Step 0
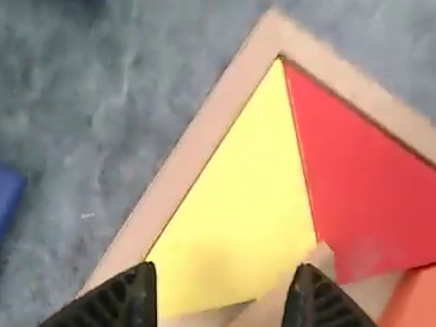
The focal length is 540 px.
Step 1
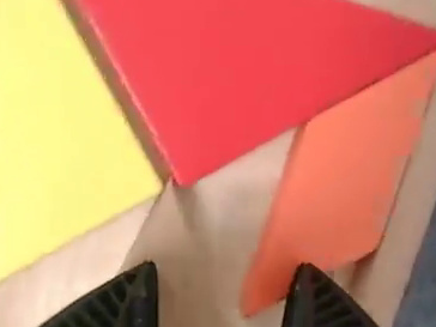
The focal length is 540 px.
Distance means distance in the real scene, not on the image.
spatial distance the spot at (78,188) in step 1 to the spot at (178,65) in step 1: 1.4 inches
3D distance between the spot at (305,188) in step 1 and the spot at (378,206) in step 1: 0.7 inches
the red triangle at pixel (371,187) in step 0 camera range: 6.8 inches
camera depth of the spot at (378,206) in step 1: 5.1 inches
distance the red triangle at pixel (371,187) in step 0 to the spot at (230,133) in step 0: 1.9 inches
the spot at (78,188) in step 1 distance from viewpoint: 4.8 inches
